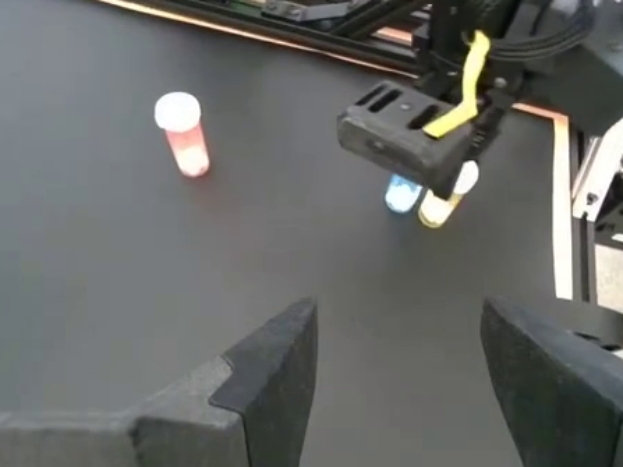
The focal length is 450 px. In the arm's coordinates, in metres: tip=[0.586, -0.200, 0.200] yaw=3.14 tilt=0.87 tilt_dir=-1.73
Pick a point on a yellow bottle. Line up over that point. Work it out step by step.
Yellow bottle: pixel (431, 211)
Where the gripper would land: (320, 417)
Gap right in the picture ≈ 0.074 m
Gap up in the picture ≈ 0.140 m
Picture right, in the arm's axes = (cos(yaw), sin(yaw)) = (cos(3.14), sin(3.14)) = (-1.000, 0.002)
Picture up, in the arm's axes = (-sin(yaw), cos(yaw)) = (-0.002, -1.000)
Move = gap right × picture right + gap up × picture up = 0.074 × (-1.000, 0.002) + 0.140 × (-0.002, -1.000) = (-0.074, -0.140) m
Target = tip + move = (0.586, -0.200) + (-0.074, -0.140) = (0.512, -0.340) m
Distance to move = √((-0.074)² + (-0.140)²) = 0.158 m
Lined up to begin with (within 0.02 m)? 0.158 ≥ 0.02, so no
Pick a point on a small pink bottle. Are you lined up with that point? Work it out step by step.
Small pink bottle: pixel (177, 108)
Where the gripper would land: (320, 417)
Gap right in the picture ≈ -0.103 m
Gap up in the picture ≈ 0.172 m
Picture right, in the arm's axes = (cos(yaw), sin(yaw)) = (cos(3.14), sin(3.14)) = (-1.000, 0.002)
Picture up, in the arm's axes = (-sin(yaw), cos(yaw)) = (-0.002, -1.000)
Move = gap right × picture right + gap up × picture up = -0.103 × (-1.000, 0.002) + 0.172 × (-0.002, -1.000) = (0.103, -0.172) m
Target = tip + move = (0.586, -0.200) + (0.103, -0.172) = (0.689, -0.372) m
Distance to move = √(0.103² + (-0.172)²) = 0.200 m
Lined up (within 0.02 m)? 0.200 ≥ 0.02, so no
